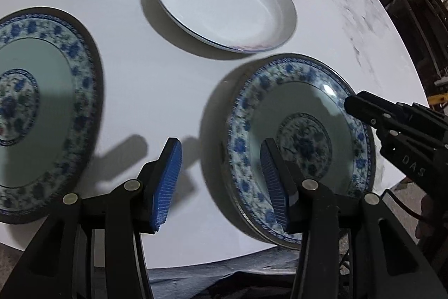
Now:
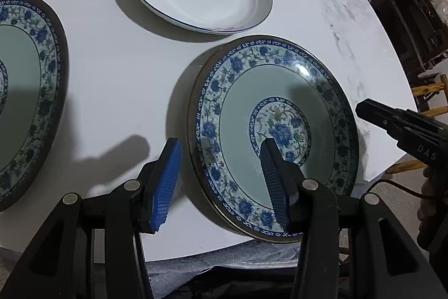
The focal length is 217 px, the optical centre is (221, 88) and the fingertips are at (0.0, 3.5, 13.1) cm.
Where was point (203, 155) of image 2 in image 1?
[234, 169]
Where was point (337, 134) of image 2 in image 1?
[356, 147]
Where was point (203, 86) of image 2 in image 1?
[234, 104]
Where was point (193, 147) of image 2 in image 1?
[225, 162]
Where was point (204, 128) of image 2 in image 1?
[235, 144]
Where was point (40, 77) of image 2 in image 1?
[74, 93]
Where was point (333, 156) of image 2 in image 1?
[351, 168]
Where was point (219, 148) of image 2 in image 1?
[248, 162]
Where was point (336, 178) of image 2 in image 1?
[354, 190]
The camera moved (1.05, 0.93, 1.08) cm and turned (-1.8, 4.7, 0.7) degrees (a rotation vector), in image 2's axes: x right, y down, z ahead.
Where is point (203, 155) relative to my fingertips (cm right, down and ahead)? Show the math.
In image 1: (234, 169)
Lens distortion: too large to triangulate
Depth ≈ 14.6 cm
Right of the camera ≈ -1.3 cm
Down from the camera ≈ 4.7 cm
From the fingertips = (right, down, depth) − fingertips = (-1.3, 4.7, 14.6) − (0.0, 3.5, 13.1) = (-1.3, 1.2, 1.5) cm
Is that point where the fingertips would close? maybe
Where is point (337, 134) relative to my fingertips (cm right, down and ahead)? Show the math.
In image 1: (356, 147)
Lens distortion: too large to triangulate
Depth ≈ 21.6 cm
Right of the camera ≈ 13.1 cm
Down from the camera ≈ 5.2 cm
From the fingertips = (right, down, depth) − fingertips = (13.1, 5.2, 21.6) − (0.0, 3.5, 13.1) = (13.1, 1.7, 8.5) cm
Is that point where the fingertips would close? no
